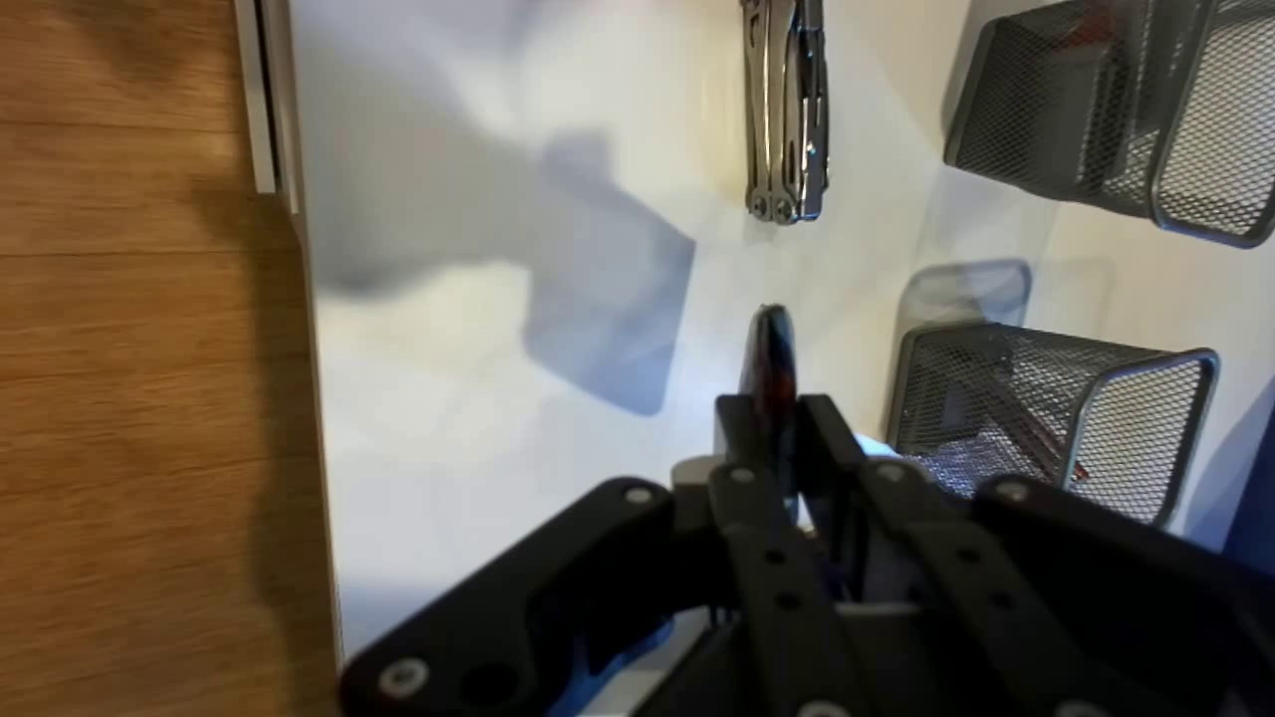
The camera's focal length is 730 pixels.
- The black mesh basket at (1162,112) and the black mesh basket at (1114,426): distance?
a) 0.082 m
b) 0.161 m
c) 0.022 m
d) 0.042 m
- b
